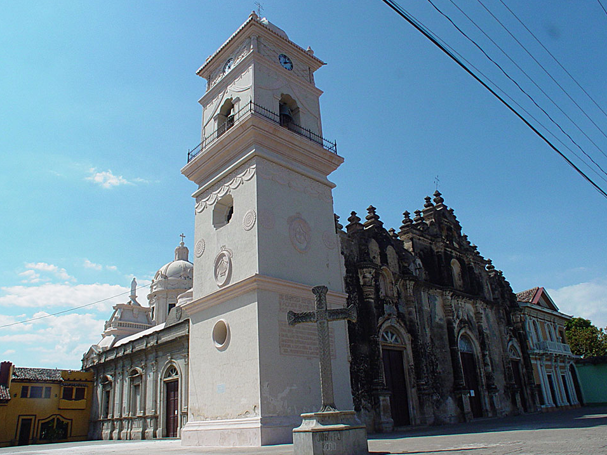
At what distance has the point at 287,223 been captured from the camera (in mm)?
15600

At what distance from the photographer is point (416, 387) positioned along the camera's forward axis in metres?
20.6

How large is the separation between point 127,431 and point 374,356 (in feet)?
49.0

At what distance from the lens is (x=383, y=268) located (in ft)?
70.3

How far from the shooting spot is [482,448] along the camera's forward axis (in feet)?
27.2

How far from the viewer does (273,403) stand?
42.6 ft

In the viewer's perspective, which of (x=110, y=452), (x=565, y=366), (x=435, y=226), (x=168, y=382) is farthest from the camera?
(x=565, y=366)

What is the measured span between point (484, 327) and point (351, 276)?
11.7 metres

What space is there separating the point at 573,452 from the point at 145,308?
3975 cm

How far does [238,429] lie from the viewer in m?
12.9

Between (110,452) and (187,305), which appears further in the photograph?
(187,305)

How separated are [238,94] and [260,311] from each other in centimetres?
833

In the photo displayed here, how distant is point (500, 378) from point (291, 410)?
1842 centimetres

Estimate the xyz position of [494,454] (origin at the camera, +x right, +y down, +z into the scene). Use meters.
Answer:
(2.87, 3.42, 7.01)

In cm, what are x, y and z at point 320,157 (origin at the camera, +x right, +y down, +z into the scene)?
(66, -268, 1762)

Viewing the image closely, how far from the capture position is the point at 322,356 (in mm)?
8920

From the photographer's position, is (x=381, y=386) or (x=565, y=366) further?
(x=565, y=366)

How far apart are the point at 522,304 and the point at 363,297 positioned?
18.9 m

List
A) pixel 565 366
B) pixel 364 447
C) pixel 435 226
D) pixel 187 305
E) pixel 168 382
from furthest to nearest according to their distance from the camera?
pixel 565 366, pixel 435 226, pixel 168 382, pixel 187 305, pixel 364 447

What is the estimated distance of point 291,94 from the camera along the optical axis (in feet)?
59.1

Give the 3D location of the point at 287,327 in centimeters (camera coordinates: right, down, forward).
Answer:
(-48, 303, 1414)

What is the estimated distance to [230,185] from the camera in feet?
53.8

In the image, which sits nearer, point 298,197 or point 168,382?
point 298,197
